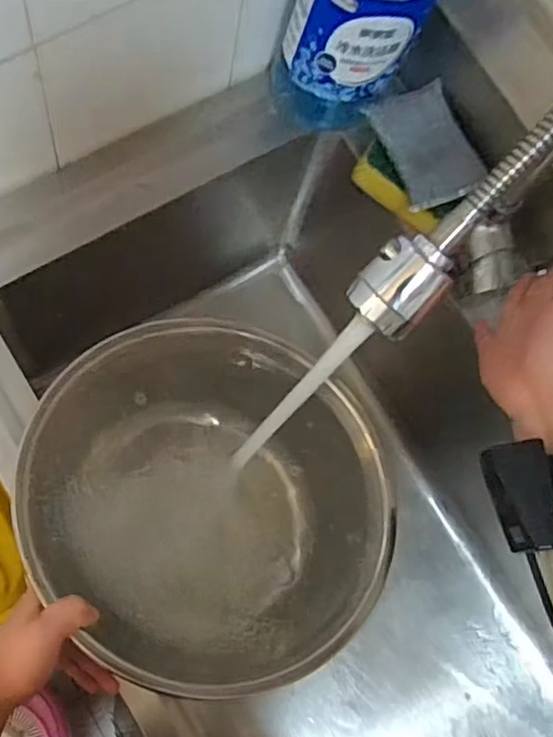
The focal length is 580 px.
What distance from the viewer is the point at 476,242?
63.2 cm

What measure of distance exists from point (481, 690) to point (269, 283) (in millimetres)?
650

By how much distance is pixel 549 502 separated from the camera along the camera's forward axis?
37.7 cm

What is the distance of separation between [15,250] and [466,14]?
0.458 metres

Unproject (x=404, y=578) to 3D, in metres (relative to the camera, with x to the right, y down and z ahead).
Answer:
(0.168, 0.288, 0.755)

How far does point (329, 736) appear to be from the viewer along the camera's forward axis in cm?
64.6

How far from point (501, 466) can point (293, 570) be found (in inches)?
6.63

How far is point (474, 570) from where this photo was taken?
2.485ft

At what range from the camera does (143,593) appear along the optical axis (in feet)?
1.350

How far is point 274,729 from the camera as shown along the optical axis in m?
0.632

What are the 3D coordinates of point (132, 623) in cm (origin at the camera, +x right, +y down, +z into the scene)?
(-11.0, 19.9, 40.0)

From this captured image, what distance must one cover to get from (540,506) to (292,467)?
20.3cm

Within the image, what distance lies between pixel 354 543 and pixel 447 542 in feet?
1.173

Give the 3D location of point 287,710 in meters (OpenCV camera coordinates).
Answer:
(0.019, 0.432, 0.648)

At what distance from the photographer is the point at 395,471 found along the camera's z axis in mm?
802

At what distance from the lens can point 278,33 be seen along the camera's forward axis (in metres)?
0.679

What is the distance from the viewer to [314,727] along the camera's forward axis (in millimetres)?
647
